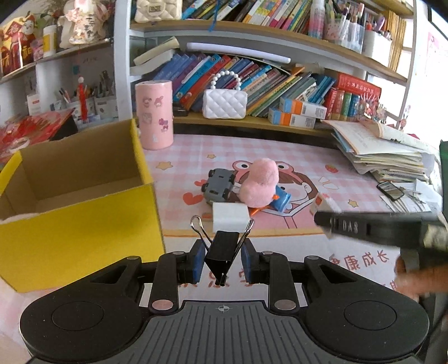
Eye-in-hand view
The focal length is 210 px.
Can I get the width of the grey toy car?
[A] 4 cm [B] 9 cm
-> [A] 4 cm
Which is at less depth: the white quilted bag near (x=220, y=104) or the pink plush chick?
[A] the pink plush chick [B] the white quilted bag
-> [A] the pink plush chick
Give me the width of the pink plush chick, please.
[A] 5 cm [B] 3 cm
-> [A] 5 cm
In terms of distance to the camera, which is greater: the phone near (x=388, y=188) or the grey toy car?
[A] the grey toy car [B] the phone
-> [B] the phone
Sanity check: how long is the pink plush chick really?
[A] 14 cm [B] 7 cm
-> [B] 7 cm
